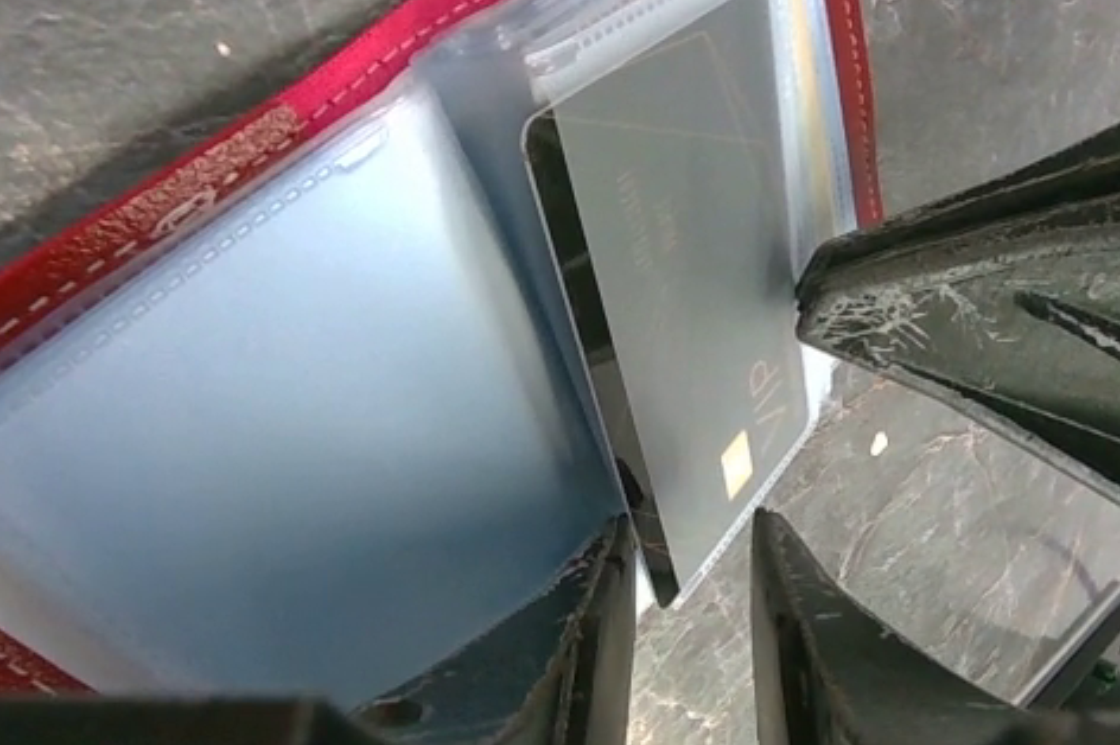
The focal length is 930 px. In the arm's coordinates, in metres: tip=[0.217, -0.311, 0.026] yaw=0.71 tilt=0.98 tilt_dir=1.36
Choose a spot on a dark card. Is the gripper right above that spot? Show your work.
Dark card: at (658, 162)
Spot straight below the gripper: (648, 526)
Gap right in the picture ≈ -0.001 m
Gap up in the picture ≈ 0.059 m
Picture right, in the arm's axes = (cos(yaw), sin(yaw)) = (cos(0.71), sin(0.71)) = (0.758, 0.652)
Picture up, in the arm's axes = (-sin(yaw), cos(yaw)) = (-0.652, 0.758)
Move = gap right · picture right + gap up · picture up = -0.001 · (0.758, 0.652) + 0.059 · (-0.652, 0.758) = (-0.039, 0.044) m
Target = tip + move = (0.217, -0.311) + (-0.039, 0.044) = (0.178, -0.267) m
Length of the move = √((-0.039)² + 0.044²) = 0.059 m
Lined up (within 0.02 m)? 0.059 ≥ 0.02, so no
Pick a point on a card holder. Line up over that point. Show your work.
Card holder: at (304, 411)
Spot straight below the gripper: (648, 526)
Gap right in the picture ≈ -0.054 m
Gap up in the picture ≈ 0.035 m
Picture right, in the arm's axes = (cos(yaw), sin(yaw)) = (cos(0.71), sin(0.71)) = (0.758, 0.652)
Picture up, in the arm's axes = (-sin(yaw), cos(yaw)) = (-0.652, 0.758)
Move = gap right · picture right + gap up · picture up = -0.054 · (0.758, 0.652) + 0.035 · (-0.652, 0.758) = (-0.064, -0.009) m
Target = tip + move = (0.217, -0.311) + (-0.064, -0.009) = (0.153, -0.320) m
Length of the move = √((-0.064)² + (-0.009)²) = 0.065 m
Lined up already (within 0.02 m)? 0.065 ≥ 0.02, so no
